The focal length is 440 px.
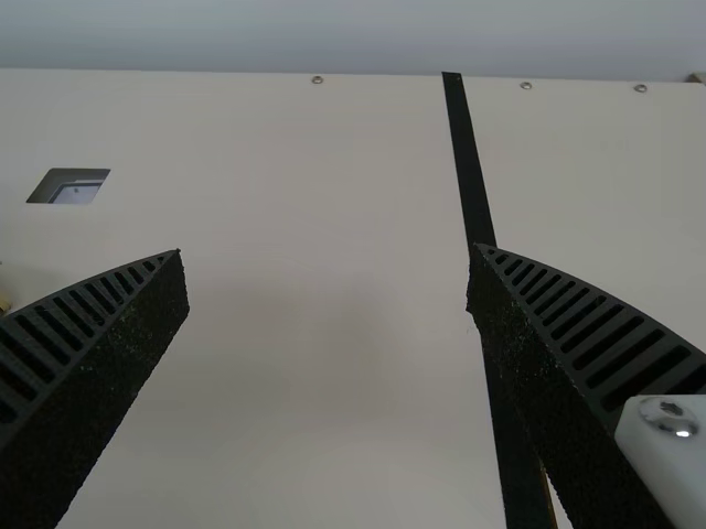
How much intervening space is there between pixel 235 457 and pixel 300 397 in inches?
2.05

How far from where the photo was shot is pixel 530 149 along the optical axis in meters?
0.435

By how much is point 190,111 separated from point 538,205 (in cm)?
39.2

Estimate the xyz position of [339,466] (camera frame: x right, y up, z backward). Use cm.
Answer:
(-0.9, -11.9, -25.3)

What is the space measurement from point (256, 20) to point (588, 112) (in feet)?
1.385

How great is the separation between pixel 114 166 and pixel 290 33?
0.292 meters

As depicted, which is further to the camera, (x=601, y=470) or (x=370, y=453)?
(x=370, y=453)

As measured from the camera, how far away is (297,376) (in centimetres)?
28.9

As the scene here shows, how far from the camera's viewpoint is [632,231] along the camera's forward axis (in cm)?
36.6

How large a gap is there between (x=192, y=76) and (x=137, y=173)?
19.3 centimetres

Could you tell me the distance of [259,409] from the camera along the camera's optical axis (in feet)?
0.903

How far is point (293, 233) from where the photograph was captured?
1.224 feet

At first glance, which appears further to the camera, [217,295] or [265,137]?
[265,137]

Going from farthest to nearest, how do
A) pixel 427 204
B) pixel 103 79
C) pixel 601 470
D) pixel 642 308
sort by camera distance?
pixel 103 79
pixel 427 204
pixel 642 308
pixel 601 470

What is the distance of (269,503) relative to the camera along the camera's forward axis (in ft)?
0.793

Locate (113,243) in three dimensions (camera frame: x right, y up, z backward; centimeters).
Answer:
(-20.7, 1.8, -37.1)

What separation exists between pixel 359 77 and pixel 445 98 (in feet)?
0.372

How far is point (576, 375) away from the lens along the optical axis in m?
0.074

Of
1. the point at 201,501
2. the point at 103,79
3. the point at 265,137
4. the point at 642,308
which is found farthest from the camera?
the point at 103,79

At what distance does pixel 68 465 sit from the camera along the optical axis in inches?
2.96

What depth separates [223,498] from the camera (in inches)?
9.58

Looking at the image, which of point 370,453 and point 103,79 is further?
point 103,79

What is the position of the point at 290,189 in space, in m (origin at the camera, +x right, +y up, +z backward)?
(-0.059, 0.071, -0.408)
